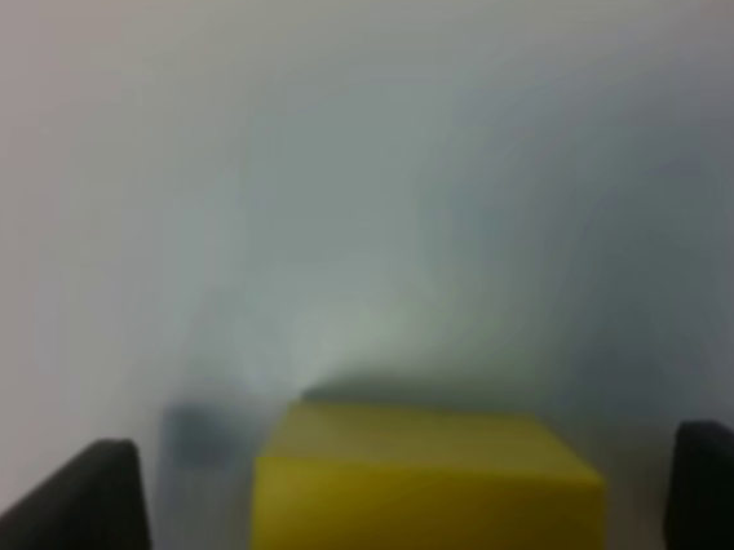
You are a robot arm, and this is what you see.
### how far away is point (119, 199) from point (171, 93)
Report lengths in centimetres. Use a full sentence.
The Euclidean distance from point (171, 93) to point (119, 199) measures 2.0 centimetres.

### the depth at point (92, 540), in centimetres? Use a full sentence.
Looking through the camera, point (92, 540) is about 10.0 centimetres away.

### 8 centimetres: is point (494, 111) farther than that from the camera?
Yes.

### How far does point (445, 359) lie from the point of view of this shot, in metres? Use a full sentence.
The range from the camera to point (445, 359) is 0.129 metres.

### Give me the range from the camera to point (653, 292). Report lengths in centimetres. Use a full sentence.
Relative to the camera, point (653, 292) sits at a depth of 12.5 centimetres.

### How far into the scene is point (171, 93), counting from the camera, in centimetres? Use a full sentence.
The distance from the camera to point (171, 93) is 13.6 centimetres.

